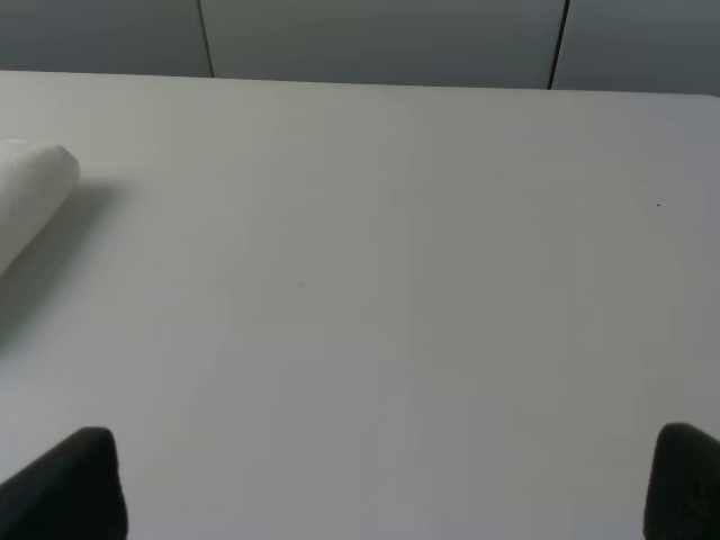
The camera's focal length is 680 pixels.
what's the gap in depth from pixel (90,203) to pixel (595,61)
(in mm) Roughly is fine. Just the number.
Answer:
180
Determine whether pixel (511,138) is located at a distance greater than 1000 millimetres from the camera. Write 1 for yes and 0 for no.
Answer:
0
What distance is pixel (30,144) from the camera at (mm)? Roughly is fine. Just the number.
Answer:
534
